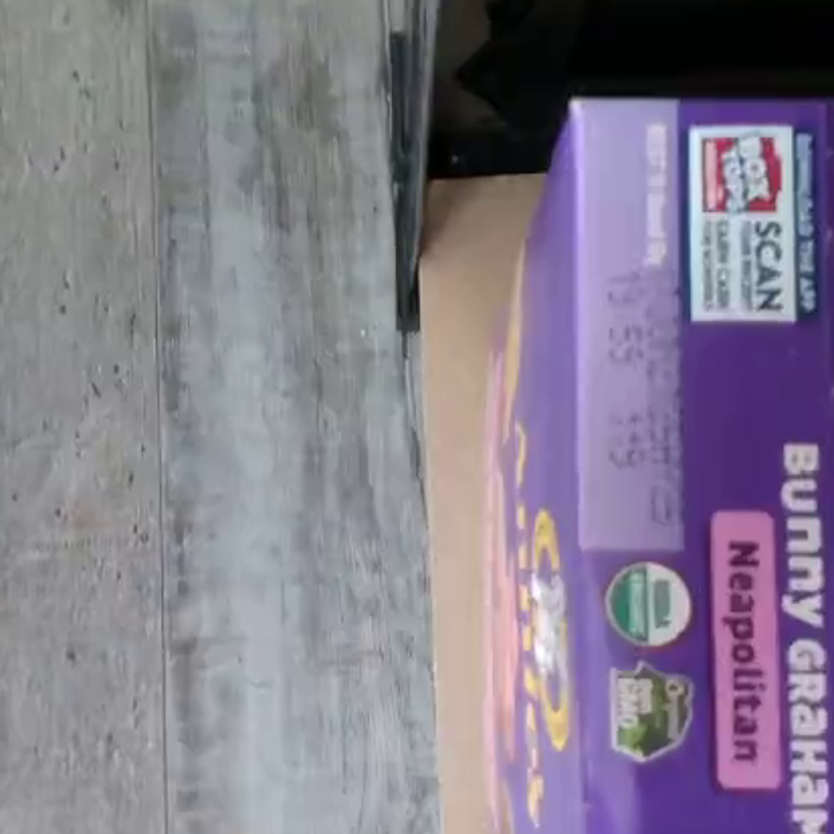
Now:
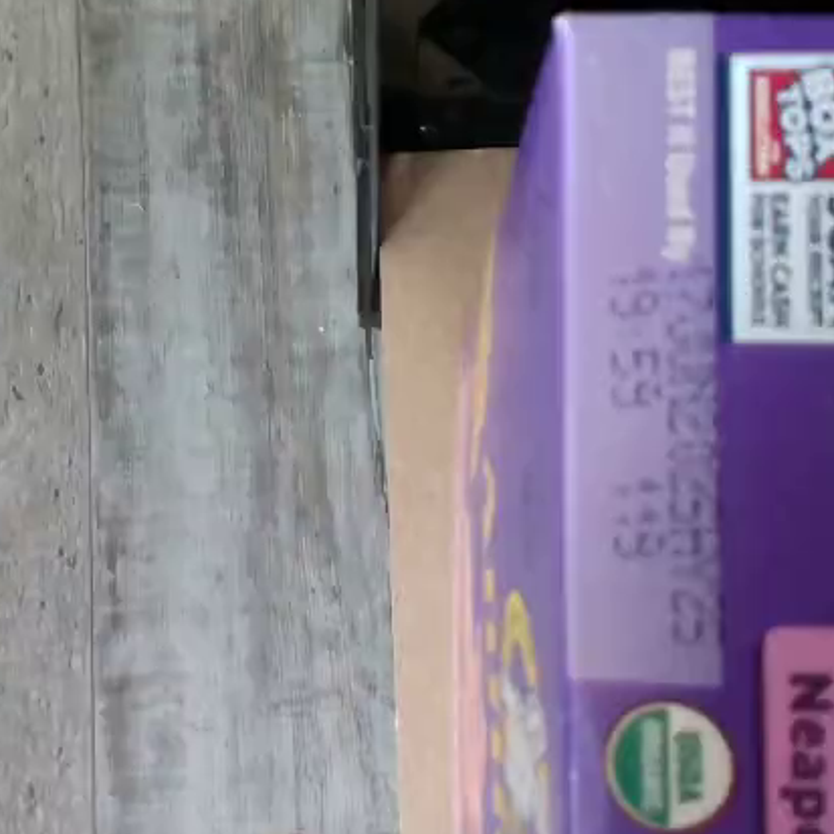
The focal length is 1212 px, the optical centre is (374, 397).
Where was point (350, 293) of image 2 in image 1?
[388, 301]
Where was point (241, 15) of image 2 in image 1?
[291, 56]
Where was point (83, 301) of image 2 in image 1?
[153, 309]
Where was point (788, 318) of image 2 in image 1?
[728, 304]
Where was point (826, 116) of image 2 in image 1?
[754, 168]
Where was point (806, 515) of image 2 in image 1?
[740, 437]
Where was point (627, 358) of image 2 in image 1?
[620, 331]
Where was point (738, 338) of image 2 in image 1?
[694, 318]
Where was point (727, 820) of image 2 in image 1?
[687, 639]
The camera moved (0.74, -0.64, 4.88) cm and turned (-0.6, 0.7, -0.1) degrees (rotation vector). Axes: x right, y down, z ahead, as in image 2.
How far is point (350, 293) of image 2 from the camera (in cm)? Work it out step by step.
Same point in image 1: (388, 301)
Lens distortion: small
Corrected for the turn = (388, 301) rotated by (0.6, -0.7, 0.1) degrees = (373, 288)
Parallax in x = 373 - 350 = 23 px
Pixels from centre = 373 - 374 = -1 px
Depth = (focal length * move right - pixels from centre * move ahead) / parallax = (1212 * 0.74 - (-1) * 4.88) / 23 = (896.88 - (-4.88)) / 23 = 901.76 / 23 = 39.2 cm
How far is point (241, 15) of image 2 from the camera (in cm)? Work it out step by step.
Same point in image 1: (291, 56)
Lens distortion: small
Corrected for the turn = (291, 56) rotated by (0.6, -0.7, 0.1) degrees = (276, 42)
Parallax in x = 276 - 241 = 35 px
Pixels from centre = 276 - 374 = -98 px
Depth = (focal length * move right - pixels from centre * move ahead) / parallax = (1212 * 0.74 - (-98) * 4.88) / 35 = (896.88 - (-478.24)) / 35 = 1375.12 / 35 = 39.3 cm
